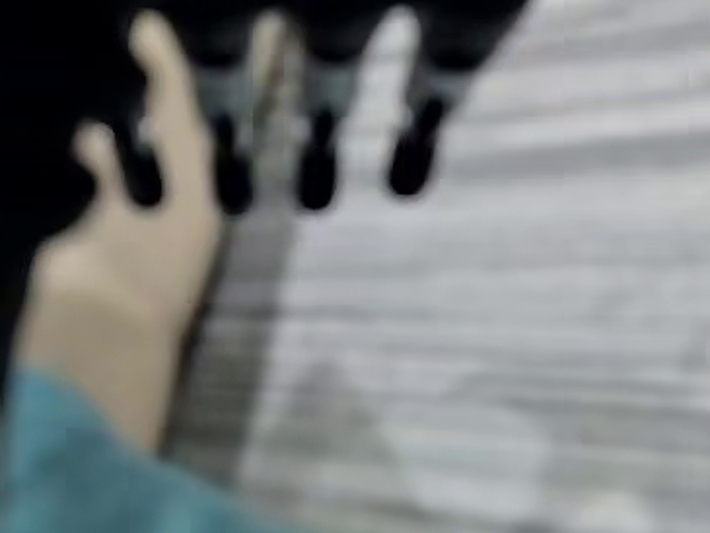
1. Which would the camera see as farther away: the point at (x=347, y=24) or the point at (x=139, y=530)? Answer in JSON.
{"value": "point at (x=139, y=530)"}
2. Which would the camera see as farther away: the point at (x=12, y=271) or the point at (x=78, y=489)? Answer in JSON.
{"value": "point at (x=78, y=489)"}
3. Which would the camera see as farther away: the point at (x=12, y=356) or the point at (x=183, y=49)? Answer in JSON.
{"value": "point at (x=183, y=49)"}
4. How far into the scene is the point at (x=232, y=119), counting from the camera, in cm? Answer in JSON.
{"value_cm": 13.2}
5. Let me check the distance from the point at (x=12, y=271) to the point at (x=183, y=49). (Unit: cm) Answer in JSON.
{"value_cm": 6.4}
